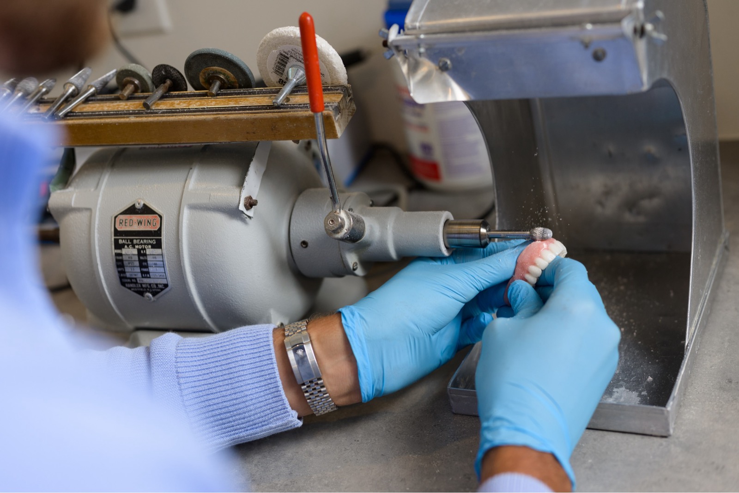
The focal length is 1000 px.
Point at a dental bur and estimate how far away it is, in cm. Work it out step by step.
Pixel: (485, 234)
Edges: (443, 234), (551, 234)
Size in the image = 551 - 443 = 108 px
True size ≈ 8.0 cm
Distance = focal length × true size / size in the image = 1000 × 8.0 / 108 = 74.1 cm
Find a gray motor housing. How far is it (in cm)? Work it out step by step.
Pixel: (193, 235)
Edges: (60, 226), (321, 279)
Size in the image = √((321 - 60)² + (279 - 226)²) = 266 px
True size ≈ 21.0 cm
Distance = focal length × true size / size in the image = 1000 × 21.0 / 266 = 78.9 cm
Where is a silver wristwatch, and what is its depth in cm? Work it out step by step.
Pixel: (306, 367)
Edges: (290, 324), (324, 413)
Size in the image = √((324 - 290)² + (413 - 324)²) = 95 px
True size ≈ 6.9 cm
Distance = focal length × true size / size in the image = 1000 × 6.9 / 95 = 72.6 cm
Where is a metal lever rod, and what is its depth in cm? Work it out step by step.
Pixel: (317, 99)
Edges: (304, 12), (335, 211)
Size in the image = √((335 - 304)² + (211 - 12)²) = 201 px
True size ≈ 13.6 cm
Distance = focal length × true size / size in the image = 1000 × 13.6 / 201 = 67.7 cm
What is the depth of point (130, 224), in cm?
77.8
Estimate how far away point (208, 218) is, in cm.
75.6
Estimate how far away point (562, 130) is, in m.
0.864
